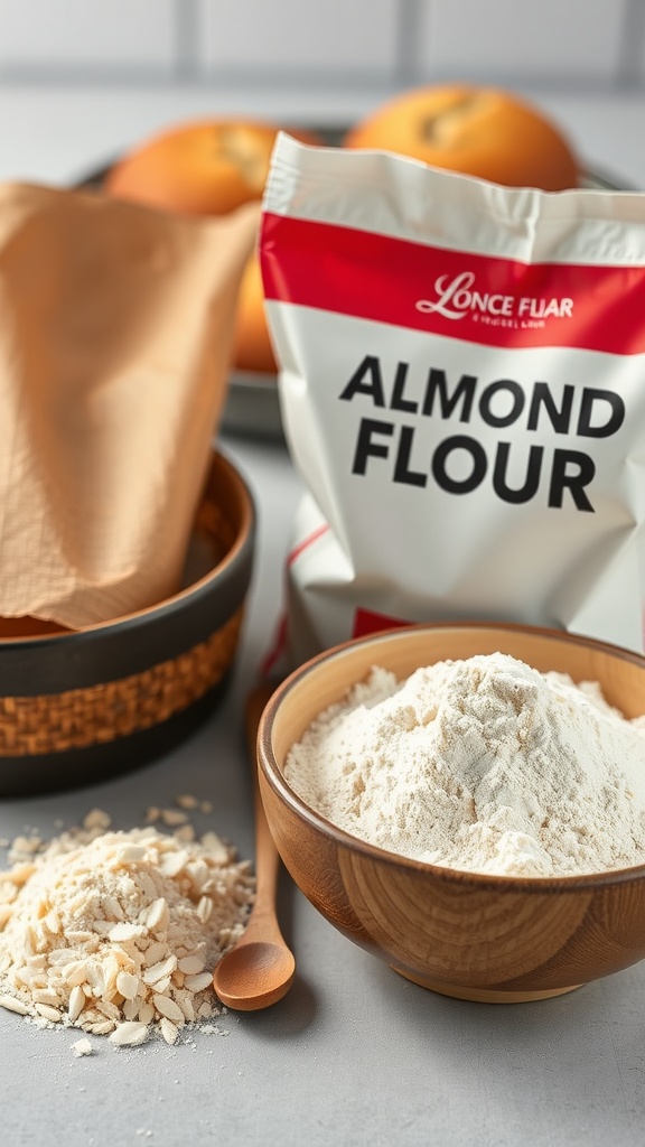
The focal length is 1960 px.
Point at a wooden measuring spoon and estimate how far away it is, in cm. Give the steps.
Location: (261, 934)
Endpoints: (256, 1009), (263, 686)
Apparent size = sqrt((263 - 256)^2 + (1009 - 686)^2) = 323 px
True size ≈ 10.8 cm
Depth = focal length * true size / apparent size = 1960 * 10.8 / 323 = 65.5 cm
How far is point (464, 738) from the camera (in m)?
0.633
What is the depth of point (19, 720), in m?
0.712
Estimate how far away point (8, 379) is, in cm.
77.7
